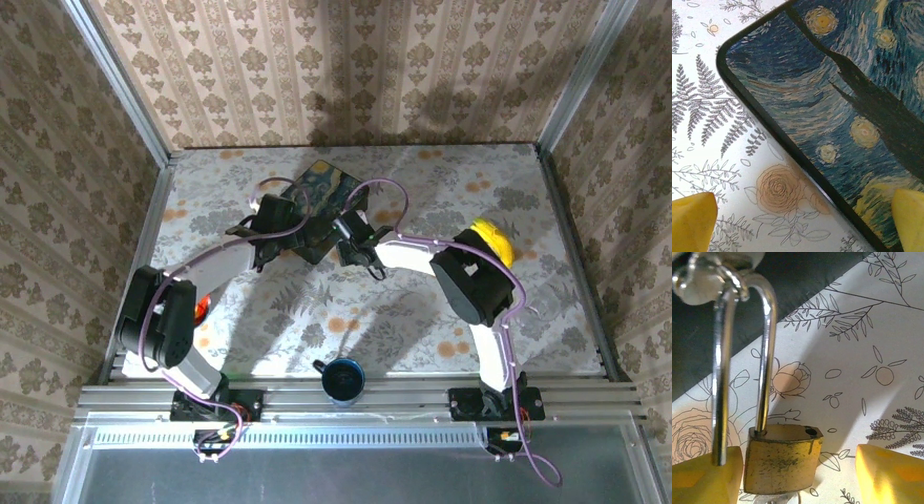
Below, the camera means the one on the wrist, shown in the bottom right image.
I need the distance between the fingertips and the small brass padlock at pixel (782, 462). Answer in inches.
0.4 in
